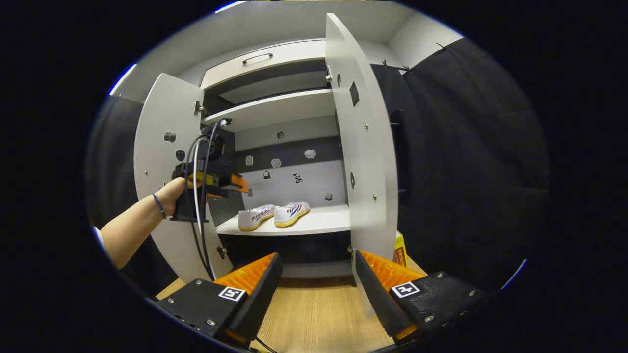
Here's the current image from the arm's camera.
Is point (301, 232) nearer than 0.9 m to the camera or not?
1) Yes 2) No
1
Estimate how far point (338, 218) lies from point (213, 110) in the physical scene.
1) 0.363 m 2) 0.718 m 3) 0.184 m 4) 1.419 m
2
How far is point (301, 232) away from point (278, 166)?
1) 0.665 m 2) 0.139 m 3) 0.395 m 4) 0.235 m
3
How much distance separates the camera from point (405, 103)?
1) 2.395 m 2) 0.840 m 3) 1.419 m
2
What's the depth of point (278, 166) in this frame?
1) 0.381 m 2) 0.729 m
2
